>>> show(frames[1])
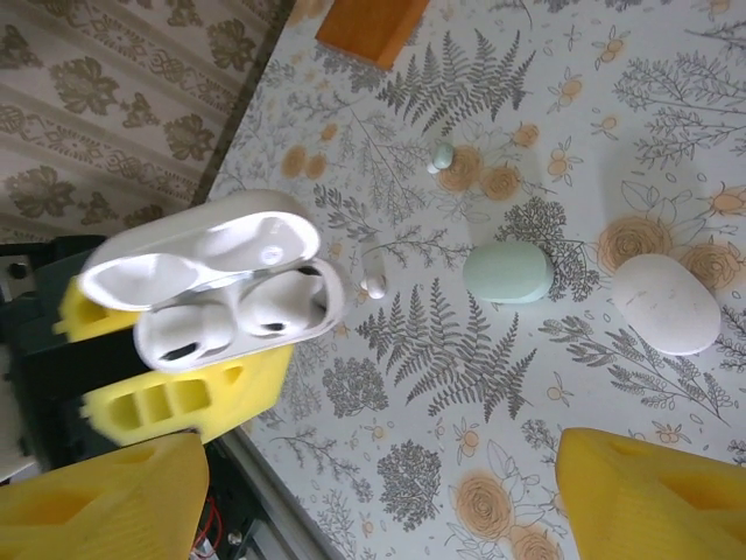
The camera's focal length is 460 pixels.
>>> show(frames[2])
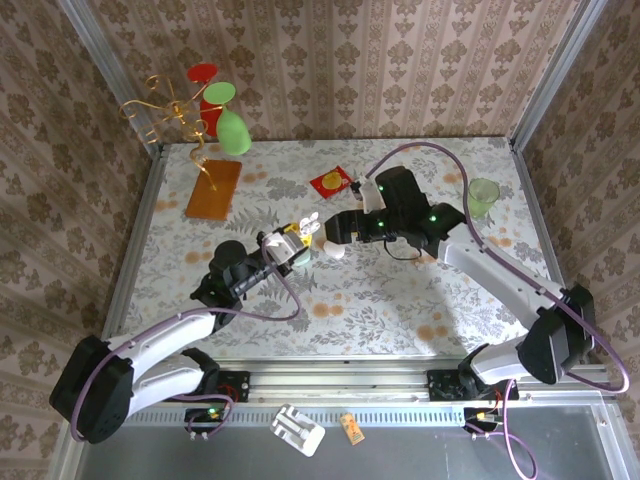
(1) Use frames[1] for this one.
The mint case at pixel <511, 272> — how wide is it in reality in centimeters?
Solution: 4.1cm
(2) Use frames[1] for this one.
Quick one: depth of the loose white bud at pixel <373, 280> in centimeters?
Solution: 39.5cm
